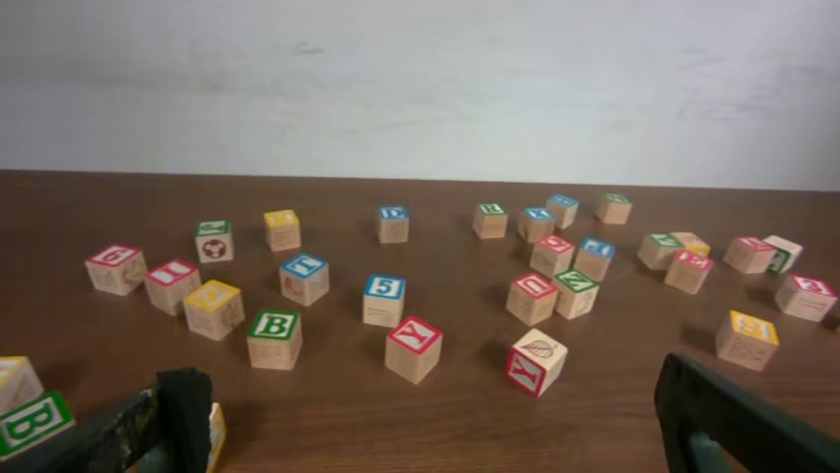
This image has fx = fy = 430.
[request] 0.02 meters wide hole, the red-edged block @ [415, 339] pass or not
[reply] No.
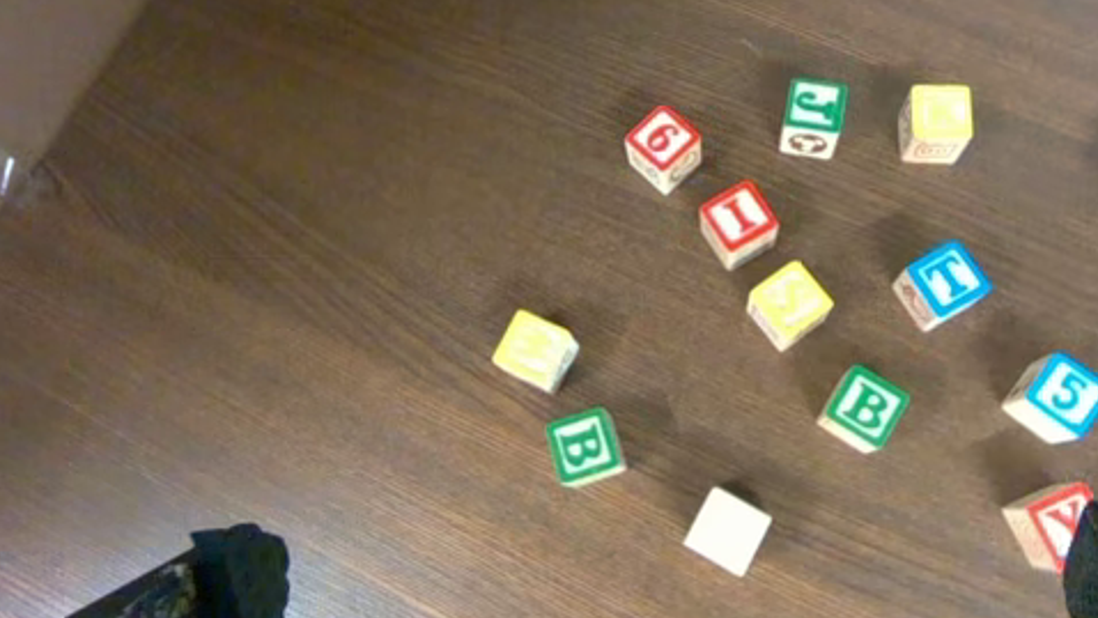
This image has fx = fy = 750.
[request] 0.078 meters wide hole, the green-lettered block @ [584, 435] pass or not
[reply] Yes.
